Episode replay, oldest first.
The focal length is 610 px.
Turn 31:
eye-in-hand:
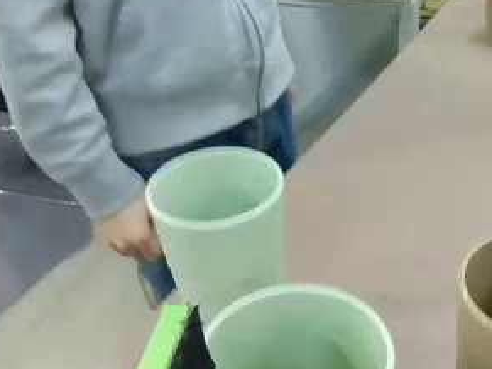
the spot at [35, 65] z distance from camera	60.1 cm
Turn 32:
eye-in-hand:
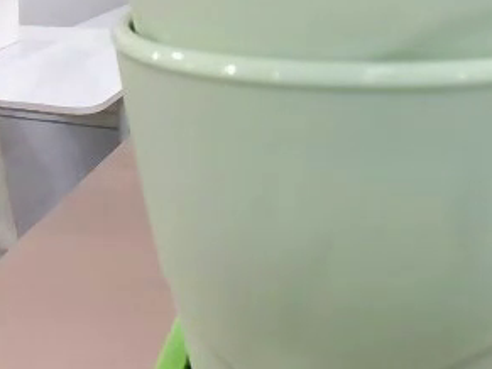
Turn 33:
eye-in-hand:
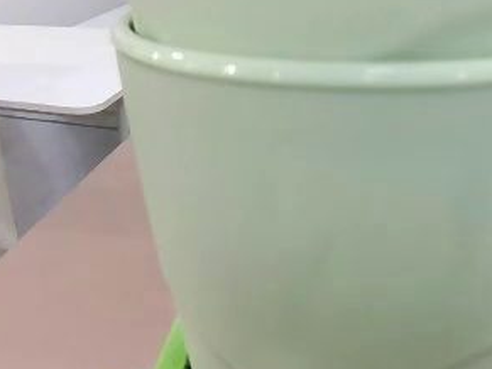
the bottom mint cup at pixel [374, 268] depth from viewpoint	7.2 cm
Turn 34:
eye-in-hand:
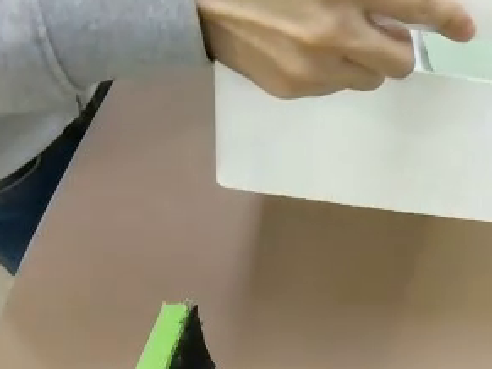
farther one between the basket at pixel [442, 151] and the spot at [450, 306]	the spot at [450, 306]
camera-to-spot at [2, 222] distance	70.7 cm
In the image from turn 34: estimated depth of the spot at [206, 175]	62.2 cm
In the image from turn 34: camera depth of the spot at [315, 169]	40.1 cm
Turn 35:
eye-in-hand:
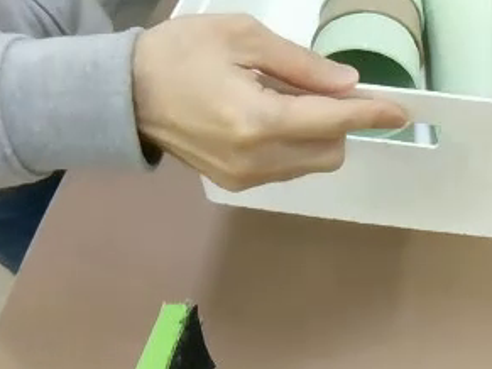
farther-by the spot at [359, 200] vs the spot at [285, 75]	11.3 cm
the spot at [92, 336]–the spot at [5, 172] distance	24.2 cm
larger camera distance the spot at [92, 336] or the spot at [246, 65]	the spot at [92, 336]
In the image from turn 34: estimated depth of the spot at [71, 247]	59.0 cm
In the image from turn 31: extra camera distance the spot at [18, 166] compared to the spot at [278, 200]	216.8 cm
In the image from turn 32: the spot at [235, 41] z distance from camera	6.4 cm
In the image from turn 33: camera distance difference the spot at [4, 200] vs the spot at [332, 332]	201.7 cm
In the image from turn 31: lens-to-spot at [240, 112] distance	76.9 cm
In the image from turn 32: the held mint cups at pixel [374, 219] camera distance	6.8 cm
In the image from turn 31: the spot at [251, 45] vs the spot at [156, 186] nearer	the spot at [156, 186]
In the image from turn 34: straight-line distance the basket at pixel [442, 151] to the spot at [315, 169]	8.4 cm
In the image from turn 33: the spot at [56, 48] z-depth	147.8 cm
